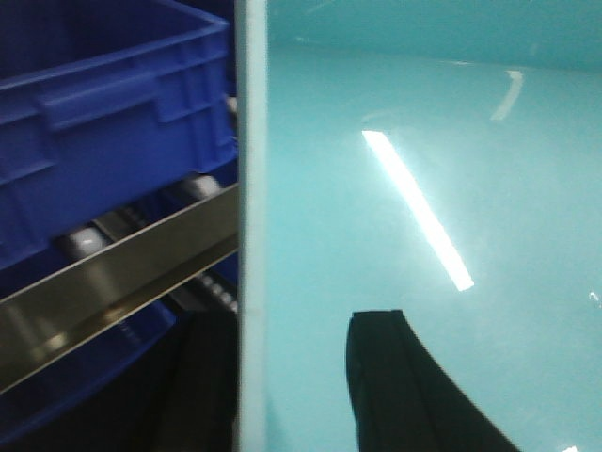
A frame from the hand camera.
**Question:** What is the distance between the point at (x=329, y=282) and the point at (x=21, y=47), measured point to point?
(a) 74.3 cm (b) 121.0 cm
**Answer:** a

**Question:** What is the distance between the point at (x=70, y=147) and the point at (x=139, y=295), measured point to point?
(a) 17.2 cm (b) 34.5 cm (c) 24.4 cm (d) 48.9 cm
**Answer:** a

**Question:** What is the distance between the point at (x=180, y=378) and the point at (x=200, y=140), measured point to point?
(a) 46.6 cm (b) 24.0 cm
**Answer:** a

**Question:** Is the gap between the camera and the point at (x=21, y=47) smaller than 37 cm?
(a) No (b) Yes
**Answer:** a

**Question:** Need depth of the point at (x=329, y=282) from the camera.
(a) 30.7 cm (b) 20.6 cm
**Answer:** b

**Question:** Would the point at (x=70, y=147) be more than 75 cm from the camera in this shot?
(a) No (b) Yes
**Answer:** a

